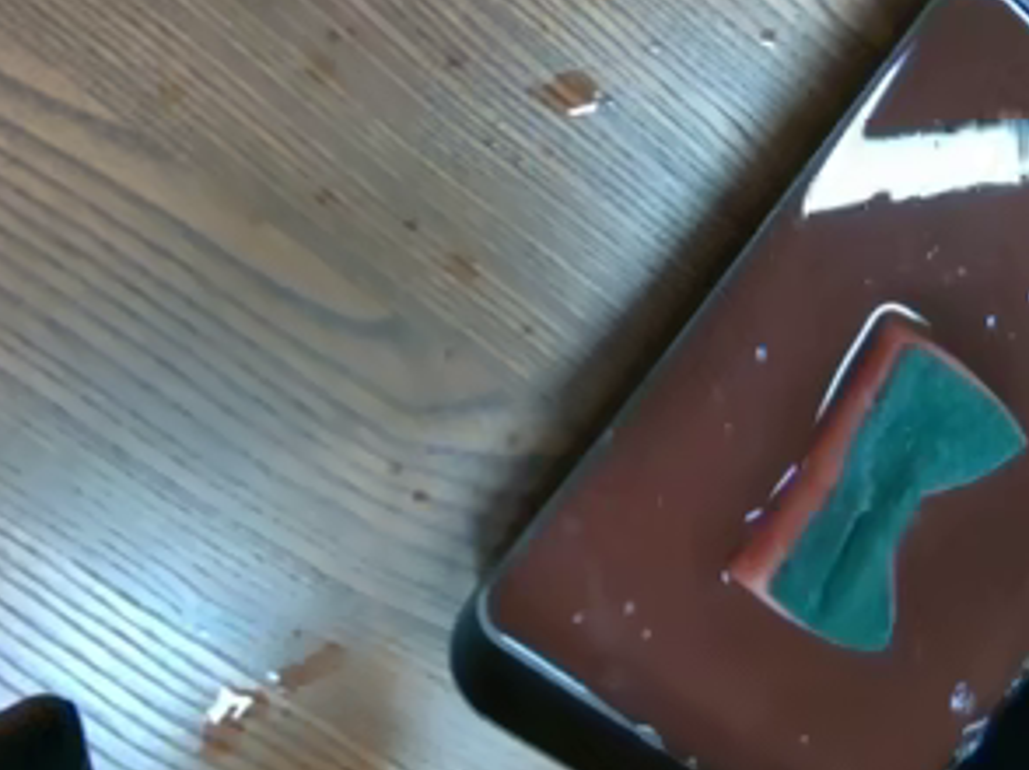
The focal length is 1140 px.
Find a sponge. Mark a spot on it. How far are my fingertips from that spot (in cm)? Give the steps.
Where the fingertips would meet: pixel (632, 763), depth ~ 9.5 cm
Sponge: pixel (915, 428), depth ~ 36.1 cm
Ahead = object depth - fingertip depth = 36.1 - 9.5 = 26.6 cm
Right of the fingertips ~ 8.7 cm
Down from the fingertips ~ -1.2 cm
Straight-line distance = sqrt(ahead**2 + right**2 + down**2) = sqrt(26.6**2 + 8.7**2 + (-1.2)**2) = 28.0 cm
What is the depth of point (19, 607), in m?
0.339
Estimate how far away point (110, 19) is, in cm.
31.1
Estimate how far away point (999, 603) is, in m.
0.377
